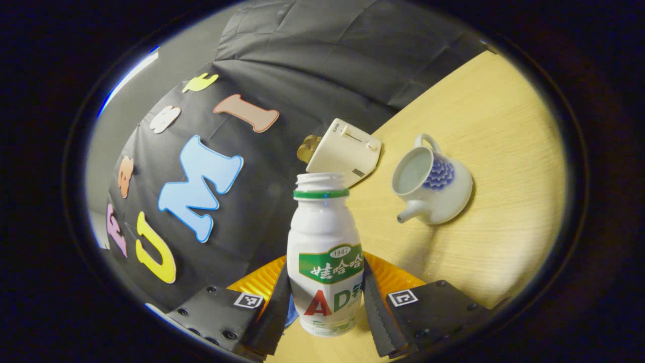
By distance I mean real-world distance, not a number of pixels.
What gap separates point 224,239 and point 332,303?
621mm

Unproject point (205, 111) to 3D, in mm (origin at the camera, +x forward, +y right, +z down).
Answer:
(584, -626, -432)

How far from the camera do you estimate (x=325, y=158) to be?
448 mm

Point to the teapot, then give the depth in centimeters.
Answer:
[433, 184], 11.9 centimeters

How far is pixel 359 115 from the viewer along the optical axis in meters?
0.792

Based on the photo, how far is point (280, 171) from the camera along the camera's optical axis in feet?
2.174

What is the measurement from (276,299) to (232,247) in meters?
0.617

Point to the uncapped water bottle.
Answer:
(325, 252)

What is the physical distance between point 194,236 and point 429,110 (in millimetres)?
938

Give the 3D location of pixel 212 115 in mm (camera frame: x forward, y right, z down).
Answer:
(597, -565, -391)

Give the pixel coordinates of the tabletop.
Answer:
[504,201]

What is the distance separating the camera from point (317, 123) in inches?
30.43

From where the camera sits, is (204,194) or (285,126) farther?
(285,126)

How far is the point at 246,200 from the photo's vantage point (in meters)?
0.591

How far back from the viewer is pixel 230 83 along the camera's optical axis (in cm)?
65.7

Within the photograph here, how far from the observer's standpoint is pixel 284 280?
0.091 metres

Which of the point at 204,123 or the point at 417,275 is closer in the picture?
the point at 417,275

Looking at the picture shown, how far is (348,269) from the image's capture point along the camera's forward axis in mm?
92

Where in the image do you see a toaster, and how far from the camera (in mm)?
[345,154], 418 mm

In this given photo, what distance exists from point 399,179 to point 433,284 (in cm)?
13.3
